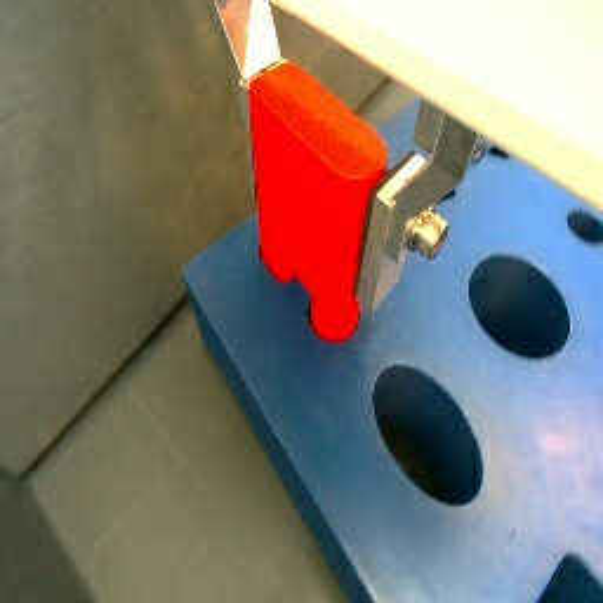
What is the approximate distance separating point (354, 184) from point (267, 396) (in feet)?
0.25

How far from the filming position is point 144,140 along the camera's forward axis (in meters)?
0.20

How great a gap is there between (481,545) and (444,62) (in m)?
0.11

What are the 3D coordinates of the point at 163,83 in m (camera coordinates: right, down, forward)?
(-0.075, -0.095, 0.210)

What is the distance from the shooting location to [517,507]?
12.4 cm

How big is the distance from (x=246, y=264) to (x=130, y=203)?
0.07m

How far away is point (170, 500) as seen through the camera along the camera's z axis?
17.4 cm

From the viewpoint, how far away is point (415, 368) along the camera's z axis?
155 millimetres

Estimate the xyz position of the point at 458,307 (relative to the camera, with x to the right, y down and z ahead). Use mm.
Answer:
(75, 1, 168)

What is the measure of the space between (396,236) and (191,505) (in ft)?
0.43

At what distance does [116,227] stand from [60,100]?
0.171ft

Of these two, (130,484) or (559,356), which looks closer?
(559,356)

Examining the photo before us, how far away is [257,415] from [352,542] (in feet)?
0.19

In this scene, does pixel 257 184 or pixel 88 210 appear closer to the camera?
pixel 257 184

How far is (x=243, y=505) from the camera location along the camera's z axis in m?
0.17

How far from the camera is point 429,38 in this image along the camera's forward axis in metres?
0.07

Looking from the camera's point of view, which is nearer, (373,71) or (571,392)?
(571,392)

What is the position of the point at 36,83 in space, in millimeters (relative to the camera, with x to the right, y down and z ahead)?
(-124, -79, 175)

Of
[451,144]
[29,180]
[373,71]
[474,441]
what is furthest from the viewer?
[373,71]

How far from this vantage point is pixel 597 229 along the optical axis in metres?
0.19

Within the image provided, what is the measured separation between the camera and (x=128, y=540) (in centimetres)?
16.7

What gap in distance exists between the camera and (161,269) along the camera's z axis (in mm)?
211

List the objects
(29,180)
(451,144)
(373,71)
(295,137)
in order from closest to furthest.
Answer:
(451,144)
(295,137)
(29,180)
(373,71)
